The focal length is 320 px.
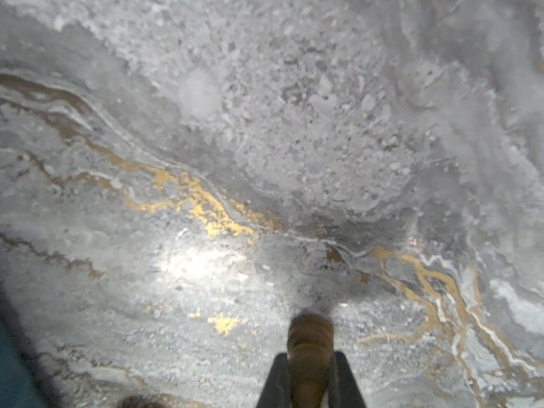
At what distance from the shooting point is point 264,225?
0.103 m

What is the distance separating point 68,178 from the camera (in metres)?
0.106

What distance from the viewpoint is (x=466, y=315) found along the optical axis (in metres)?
0.105

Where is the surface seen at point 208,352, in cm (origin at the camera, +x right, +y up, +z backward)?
(-2.3, -5.1, -12.6)

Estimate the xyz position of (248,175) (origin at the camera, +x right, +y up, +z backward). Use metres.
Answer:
(-0.006, 0.008, -0.098)

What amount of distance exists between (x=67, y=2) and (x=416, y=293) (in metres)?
0.129

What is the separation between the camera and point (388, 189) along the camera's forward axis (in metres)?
0.093

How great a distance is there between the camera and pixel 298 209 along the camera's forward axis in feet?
0.326

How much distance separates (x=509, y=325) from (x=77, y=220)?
0.150 m

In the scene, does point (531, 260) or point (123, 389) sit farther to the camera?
point (123, 389)

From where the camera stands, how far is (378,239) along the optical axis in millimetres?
100

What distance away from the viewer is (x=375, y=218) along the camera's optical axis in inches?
3.82

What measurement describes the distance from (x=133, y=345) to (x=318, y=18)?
12.3cm

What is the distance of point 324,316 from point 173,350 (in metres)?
0.058

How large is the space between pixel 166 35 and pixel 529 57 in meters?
0.096

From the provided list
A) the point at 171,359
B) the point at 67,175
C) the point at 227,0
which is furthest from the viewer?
the point at 171,359

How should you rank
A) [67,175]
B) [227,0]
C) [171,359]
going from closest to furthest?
[227,0]
[67,175]
[171,359]

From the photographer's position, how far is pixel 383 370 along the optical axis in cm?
11.9

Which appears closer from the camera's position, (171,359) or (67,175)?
(67,175)

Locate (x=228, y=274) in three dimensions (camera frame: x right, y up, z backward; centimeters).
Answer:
(-1.4, -2.2, -11.2)

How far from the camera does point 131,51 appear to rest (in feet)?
0.294

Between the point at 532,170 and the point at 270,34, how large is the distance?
8.4cm

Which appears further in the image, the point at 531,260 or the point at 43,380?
the point at 43,380
